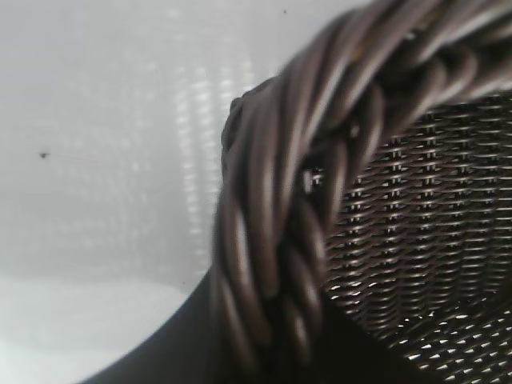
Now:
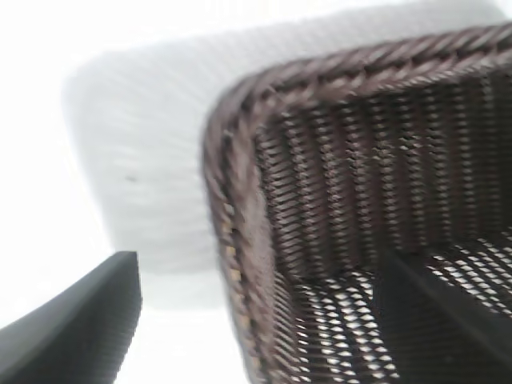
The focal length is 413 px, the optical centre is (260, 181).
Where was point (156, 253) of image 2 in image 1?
[71, 266]
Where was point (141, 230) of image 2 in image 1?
[51, 233]
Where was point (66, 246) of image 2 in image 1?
out of view
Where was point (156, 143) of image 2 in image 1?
[87, 110]
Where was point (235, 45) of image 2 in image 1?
out of view
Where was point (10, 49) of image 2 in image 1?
out of view
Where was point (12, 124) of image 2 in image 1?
out of view
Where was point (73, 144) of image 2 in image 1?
out of view
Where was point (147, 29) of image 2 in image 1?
out of view
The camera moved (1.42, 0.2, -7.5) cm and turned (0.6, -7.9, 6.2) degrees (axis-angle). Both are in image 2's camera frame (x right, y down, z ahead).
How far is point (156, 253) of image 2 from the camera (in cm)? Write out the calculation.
Match in image 1: (71, 266)
Lens distortion: small
Without the rotation = (71, 266) rotated by (-0.6, 7.9, -6.2) degrees = (146, 282)
Disparity in y = 282 - 253 = 29 px
Pixels from centre = 282 - 181 = 101 px
Depth = (focal length × move down - pixels from centre × move ahead) / disparity = (413 × 0.2 - 101 × (-7.5)) / 29 = (82.6 - (-757.5)) / 29 = 840.1 / 29 = 29.0 cm
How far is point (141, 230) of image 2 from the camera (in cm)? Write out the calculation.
Match in image 1: (51, 233)
Lens distortion: small
Without the rotation = (51, 233) rotated by (-0.6, 7.9, -6.2) degrees = (124, 252)
Disparity in y = 252 - 230 = 22 px
Pixels from centre = 252 - 181 = 71 px
Depth = (focal length × move down - pixels from centre × move ahead) / disparity = (413 × 0.2 - 71 × (-7.5)) / 22 = (82.6 - (-532.5)) / 22 = 615.1 / 22 = 28.0 cm
